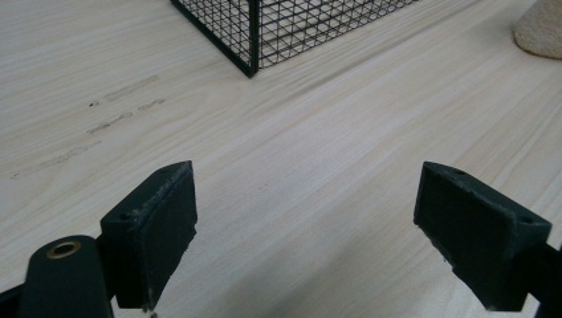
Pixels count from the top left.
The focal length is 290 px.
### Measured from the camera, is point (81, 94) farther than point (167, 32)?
no

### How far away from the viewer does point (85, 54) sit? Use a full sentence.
The depth at point (85, 54) is 231 mm.

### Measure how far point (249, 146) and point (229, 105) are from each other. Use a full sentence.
The real-world distance between point (249, 146) and point (229, 105) is approximately 40 mm.

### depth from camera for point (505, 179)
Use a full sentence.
The distance between the lens and point (505, 179) is 181 mm.

